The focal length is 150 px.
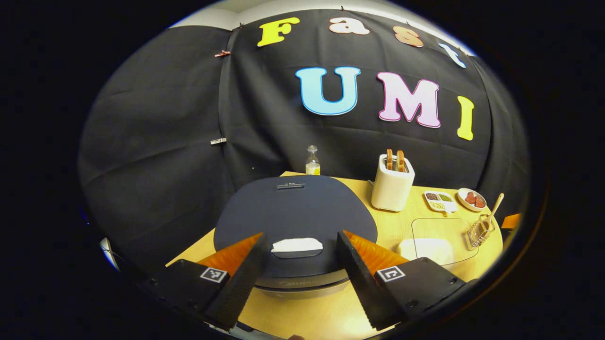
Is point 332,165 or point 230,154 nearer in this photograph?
point 332,165

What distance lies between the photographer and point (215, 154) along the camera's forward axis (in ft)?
2.680

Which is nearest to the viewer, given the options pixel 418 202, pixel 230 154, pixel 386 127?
pixel 418 202

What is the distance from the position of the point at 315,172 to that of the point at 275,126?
38.2 centimetres

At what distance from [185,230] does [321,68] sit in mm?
1251

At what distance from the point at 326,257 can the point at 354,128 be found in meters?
0.705

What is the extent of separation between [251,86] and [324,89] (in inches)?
17.28

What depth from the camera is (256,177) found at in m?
0.959

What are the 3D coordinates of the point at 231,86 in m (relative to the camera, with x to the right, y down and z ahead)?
(-0.465, -0.629, 0.753)

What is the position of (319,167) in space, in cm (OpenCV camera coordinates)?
(7.3, -1.9, 66.5)

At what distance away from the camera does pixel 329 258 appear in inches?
5.18

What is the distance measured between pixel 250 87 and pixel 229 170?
0.622 metres

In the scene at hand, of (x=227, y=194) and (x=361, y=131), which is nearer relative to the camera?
(x=361, y=131)

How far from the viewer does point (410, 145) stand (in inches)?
24.74

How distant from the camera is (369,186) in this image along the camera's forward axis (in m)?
0.659

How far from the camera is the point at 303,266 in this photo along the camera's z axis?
124mm

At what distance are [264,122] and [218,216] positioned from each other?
74.1 centimetres

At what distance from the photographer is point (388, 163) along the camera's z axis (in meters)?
0.467

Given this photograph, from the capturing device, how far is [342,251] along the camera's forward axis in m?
0.123

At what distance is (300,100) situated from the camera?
728mm

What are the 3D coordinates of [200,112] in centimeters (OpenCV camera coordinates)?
(-59.0, -38.9, 65.5)

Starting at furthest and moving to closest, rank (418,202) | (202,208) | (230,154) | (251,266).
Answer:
1. (230,154)
2. (202,208)
3. (418,202)
4. (251,266)

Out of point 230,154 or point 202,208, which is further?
point 230,154
